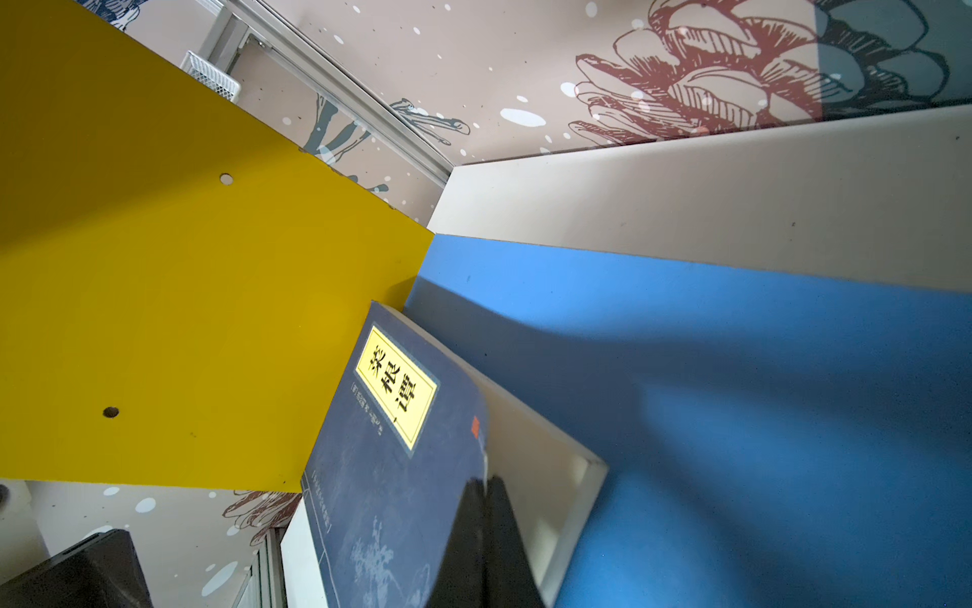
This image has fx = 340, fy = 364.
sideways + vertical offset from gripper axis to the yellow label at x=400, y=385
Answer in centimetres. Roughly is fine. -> left 4 / down 3
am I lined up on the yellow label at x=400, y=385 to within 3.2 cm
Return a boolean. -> false
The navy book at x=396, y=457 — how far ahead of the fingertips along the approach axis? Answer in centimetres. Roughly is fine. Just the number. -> 5
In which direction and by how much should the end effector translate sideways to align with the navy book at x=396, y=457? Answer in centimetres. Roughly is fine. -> left 4
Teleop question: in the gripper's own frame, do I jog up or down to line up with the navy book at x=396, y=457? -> down
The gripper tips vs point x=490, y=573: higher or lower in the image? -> higher
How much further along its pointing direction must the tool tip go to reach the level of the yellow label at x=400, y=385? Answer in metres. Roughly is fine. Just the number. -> 0.08
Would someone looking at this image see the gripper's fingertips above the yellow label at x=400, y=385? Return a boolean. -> false
